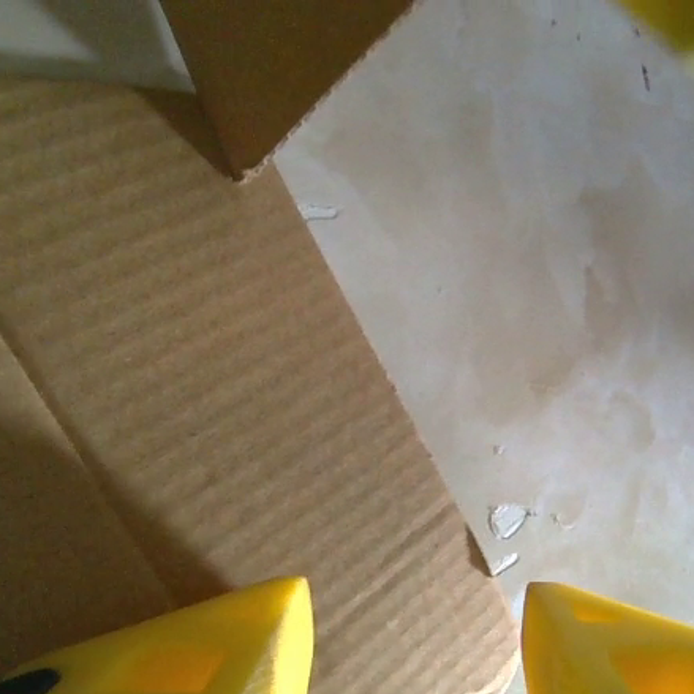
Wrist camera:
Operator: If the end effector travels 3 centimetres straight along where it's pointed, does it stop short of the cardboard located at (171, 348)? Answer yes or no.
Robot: No.
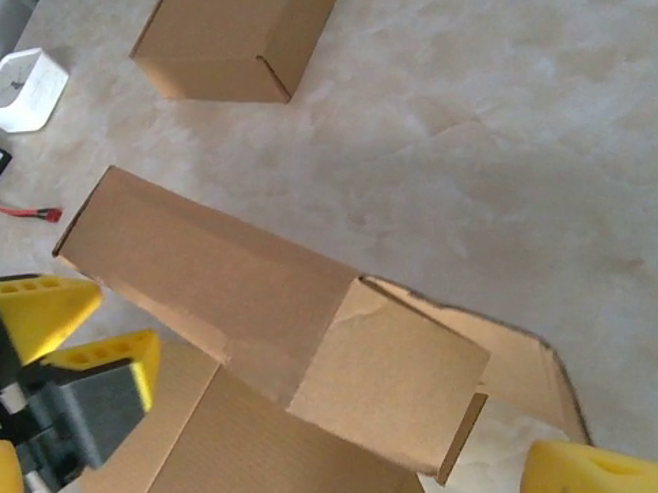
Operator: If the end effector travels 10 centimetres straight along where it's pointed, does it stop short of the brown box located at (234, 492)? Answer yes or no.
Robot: Yes.
